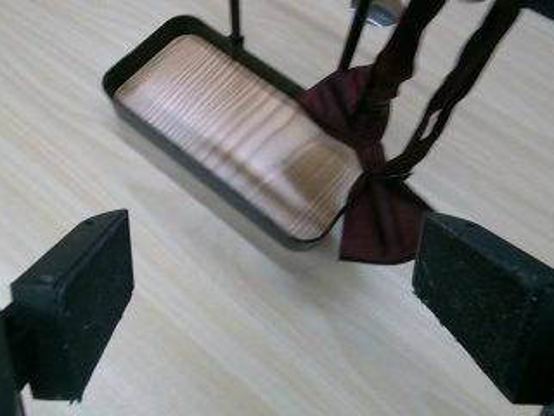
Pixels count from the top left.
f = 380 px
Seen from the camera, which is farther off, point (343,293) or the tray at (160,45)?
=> The tray at (160,45).
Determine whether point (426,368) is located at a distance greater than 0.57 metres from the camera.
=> No.
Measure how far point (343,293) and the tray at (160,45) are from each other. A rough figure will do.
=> Approx. 0.24 metres.
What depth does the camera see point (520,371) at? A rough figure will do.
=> Approx. 0.07 metres.
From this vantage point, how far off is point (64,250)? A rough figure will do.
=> Approx. 0.07 metres.
